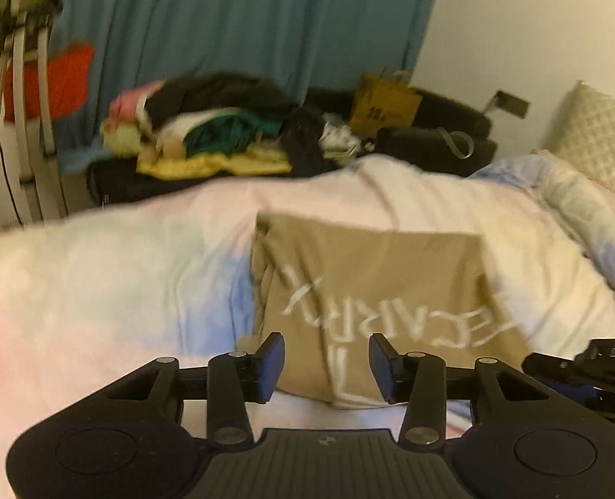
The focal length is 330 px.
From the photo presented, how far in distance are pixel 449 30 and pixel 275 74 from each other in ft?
2.832

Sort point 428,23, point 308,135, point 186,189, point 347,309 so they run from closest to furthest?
point 347,309
point 186,189
point 308,135
point 428,23

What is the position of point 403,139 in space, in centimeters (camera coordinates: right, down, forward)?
(28.6, -33.5, 91.5)

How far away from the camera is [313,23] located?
3.610ft

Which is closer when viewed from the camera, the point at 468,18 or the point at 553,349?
the point at 553,349

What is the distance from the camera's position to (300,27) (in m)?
1.114

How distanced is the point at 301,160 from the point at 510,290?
2.445 feet

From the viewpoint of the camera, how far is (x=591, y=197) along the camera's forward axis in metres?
0.557

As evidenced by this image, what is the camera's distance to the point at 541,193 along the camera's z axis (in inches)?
26.49

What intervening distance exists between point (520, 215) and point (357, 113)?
37.37 inches

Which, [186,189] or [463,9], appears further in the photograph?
[463,9]

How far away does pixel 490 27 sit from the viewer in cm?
100.6

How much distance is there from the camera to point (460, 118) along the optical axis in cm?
121.0

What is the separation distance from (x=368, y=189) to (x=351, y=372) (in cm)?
31.7

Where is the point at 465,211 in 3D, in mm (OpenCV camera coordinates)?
(251, -63, 476)

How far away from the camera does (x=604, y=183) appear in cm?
75.9

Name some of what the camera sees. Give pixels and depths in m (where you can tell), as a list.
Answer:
- pale bedsheet (105, 272): 0.275 m
- tan shirt (369, 281)
- yellow bag (384, 103): 1.263 m
- metal rack (21, 88)
- blue curtain (237, 22): 1.013 m

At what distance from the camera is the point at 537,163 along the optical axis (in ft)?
2.322
